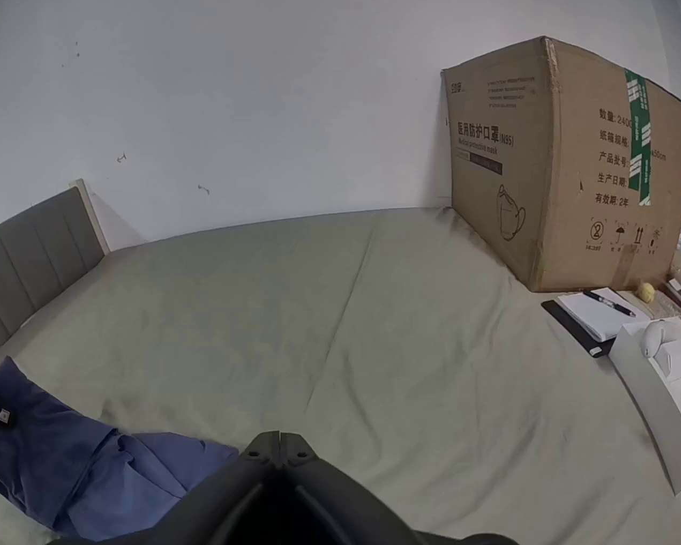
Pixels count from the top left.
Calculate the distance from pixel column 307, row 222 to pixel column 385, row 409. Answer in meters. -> 0.773
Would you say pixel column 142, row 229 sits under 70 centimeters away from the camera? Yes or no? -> no
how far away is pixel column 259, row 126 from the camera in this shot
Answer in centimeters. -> 97.8
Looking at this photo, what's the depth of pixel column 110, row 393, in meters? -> 0.378
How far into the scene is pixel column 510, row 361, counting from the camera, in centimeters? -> 41.1
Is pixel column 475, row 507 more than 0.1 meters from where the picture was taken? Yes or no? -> yes
